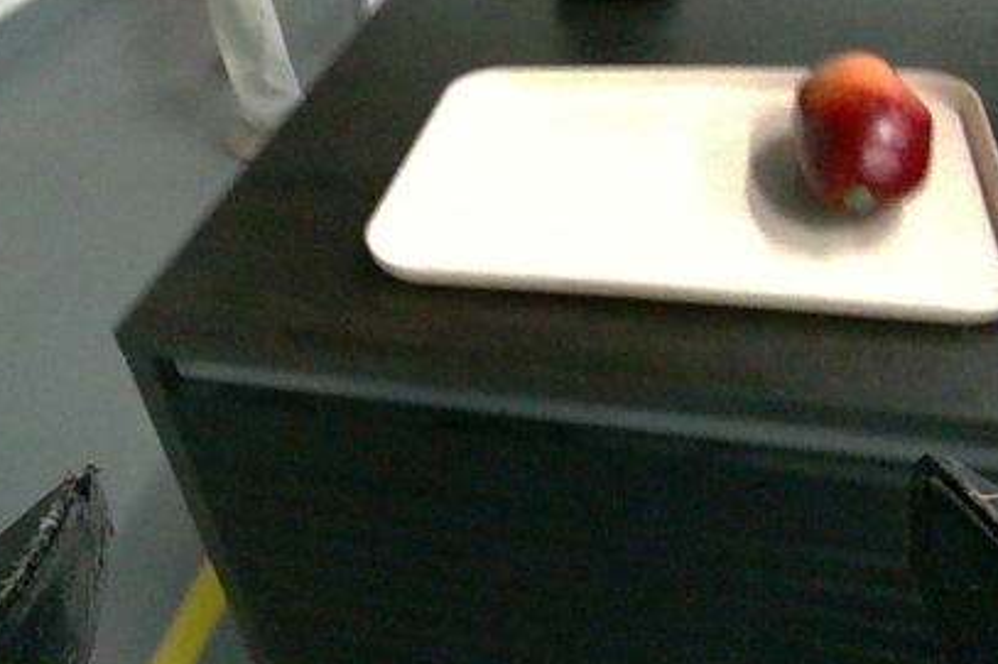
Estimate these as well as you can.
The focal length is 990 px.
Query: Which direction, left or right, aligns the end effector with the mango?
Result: right
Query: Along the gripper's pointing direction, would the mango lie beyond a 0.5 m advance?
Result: no
